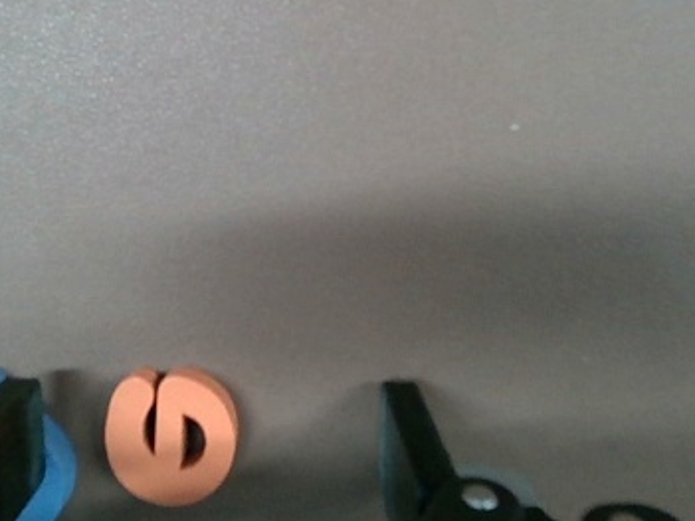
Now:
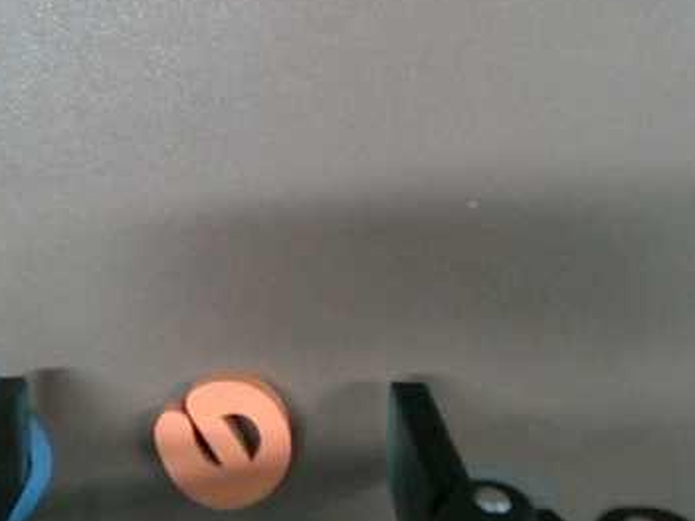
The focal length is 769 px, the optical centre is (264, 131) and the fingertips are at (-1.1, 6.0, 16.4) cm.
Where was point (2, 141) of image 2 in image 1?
[13, 145]
